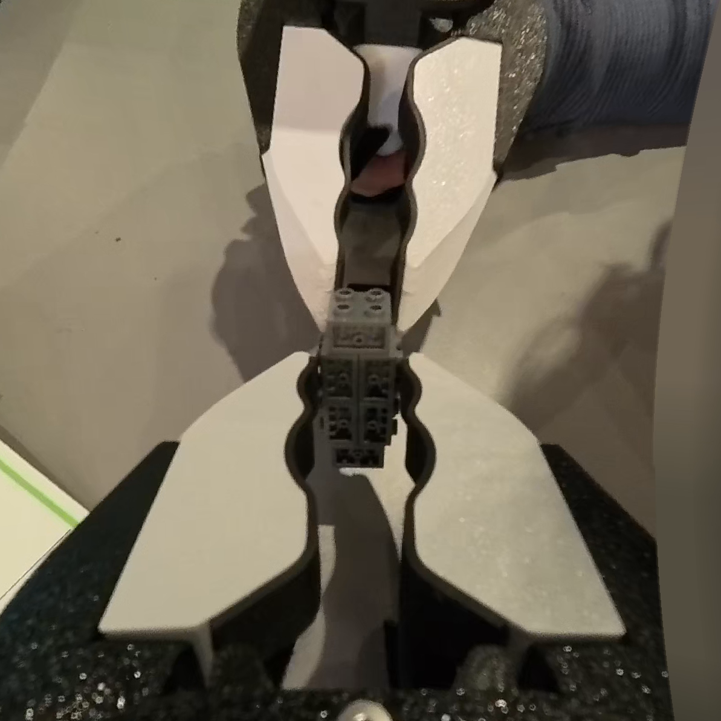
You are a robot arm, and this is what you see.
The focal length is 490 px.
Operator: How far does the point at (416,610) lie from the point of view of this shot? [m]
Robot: 0.072m.
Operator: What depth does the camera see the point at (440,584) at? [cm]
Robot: 6.6cm.
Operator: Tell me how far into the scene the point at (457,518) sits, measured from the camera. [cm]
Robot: 7.7cm.
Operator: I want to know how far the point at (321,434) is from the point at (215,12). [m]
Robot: 0.317m.
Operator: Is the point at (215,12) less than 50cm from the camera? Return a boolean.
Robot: True
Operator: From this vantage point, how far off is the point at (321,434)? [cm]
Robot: 18.6cm.
